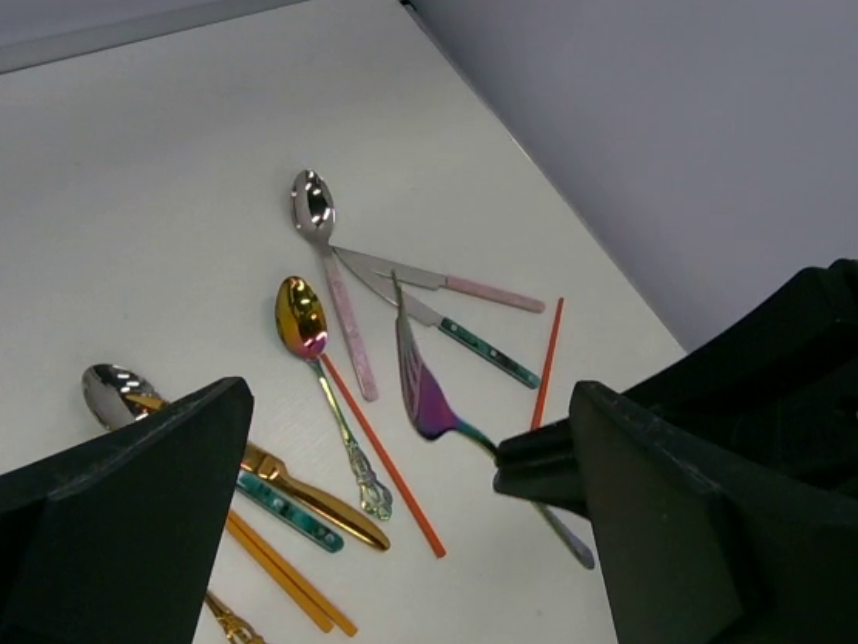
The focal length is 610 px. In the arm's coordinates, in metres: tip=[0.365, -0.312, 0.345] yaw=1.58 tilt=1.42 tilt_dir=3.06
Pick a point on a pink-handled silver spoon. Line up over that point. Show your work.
Pink-handled silver spoon: at (312, 206)
Where the gripper would land: (191, 556)
Gap right in the picture ≈ 0.042 m
Gap up in the picture ≈ 0.285 m
Picture right, in the arm's axes = (cos(yaw), sin(yaw)) = (cos(1.58), sin(1.58)) = (-0.009, 1.000)
Picture up, in the arm's axes = (-sin(yaw), cos(yaw)) = (-1.000, -0.009)
Move = gap right * picture right + gap up * picture up = 0.042 * (-0.009, 1.000) + 0.285 * (-1.000, -0.009) = (-0.285, 0.039) m
Goal = tip + move = (0.365, -0.312) + (-0.285, 0.039) = (0.080, -0.273) m
Distance to move = sqrt((-0.285)^2 + 0.039^2) = 0.288 m
Lined up before the move (within 0.02 m)? 0.288 >= 0.02, so no
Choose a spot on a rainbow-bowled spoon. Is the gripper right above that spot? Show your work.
Rainbow-bowled spoon: at (303, 318)
Where the gripper would land: (191, 556)
Gap right in the picture ≈ 0.046 m
Gap up in the picture ≈ 0.175 m
Picture right, in the arm's axes = (cos(yaw), sin(yaw)) = (cos(1.58), sin(1.58)) = (-0.009, 1.000)
Picture up, in the arm's axes = (-sin(yaw), cos(yaw)) = (-1.000, -0.009)
Move = gap right * picture right + gap up * picture up = 0.046 * (-0.009, 1.000) + 0.175 * (-1.000, -0.009) = (-0.175, 0.044) m
Goal = tip + move = (0.365, -0.312) + (-0.175, 0.044) = (0.190, -0.268) m
Distance to move = sqrt((-0.175)^2 + 0.044^2) = 0.180 m
Lined up (within 0.02 m)? 0.180 >= 0.02, so no
